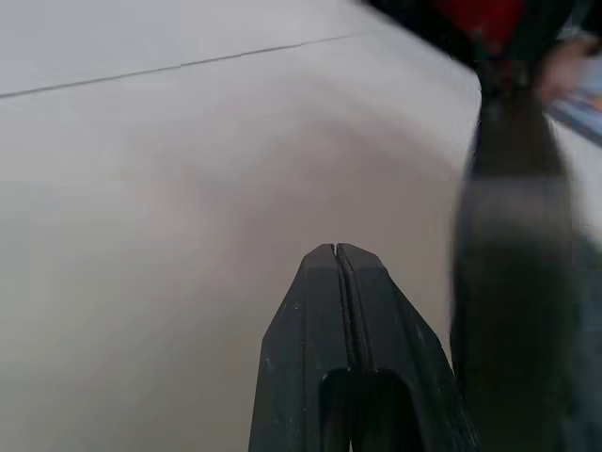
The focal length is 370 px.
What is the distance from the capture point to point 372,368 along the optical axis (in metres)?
0.058

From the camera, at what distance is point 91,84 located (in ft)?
0.548

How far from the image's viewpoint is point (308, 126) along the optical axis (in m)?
0.213

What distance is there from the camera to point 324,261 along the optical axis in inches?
3.10

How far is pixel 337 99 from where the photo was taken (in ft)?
0.848

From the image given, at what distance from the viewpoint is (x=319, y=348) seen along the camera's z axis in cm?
6.0

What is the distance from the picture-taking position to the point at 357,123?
9.54 inches

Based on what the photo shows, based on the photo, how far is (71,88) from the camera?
0.523ft

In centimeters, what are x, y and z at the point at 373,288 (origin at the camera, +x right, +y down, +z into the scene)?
(1.4, 1.2, 7.1)

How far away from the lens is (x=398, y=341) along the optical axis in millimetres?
62

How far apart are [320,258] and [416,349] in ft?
0.090

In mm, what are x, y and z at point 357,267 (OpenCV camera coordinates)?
(11, 8, 76)

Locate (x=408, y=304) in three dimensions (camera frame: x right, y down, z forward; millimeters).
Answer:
(20, 15, 71)

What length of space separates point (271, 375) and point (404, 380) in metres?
0.021
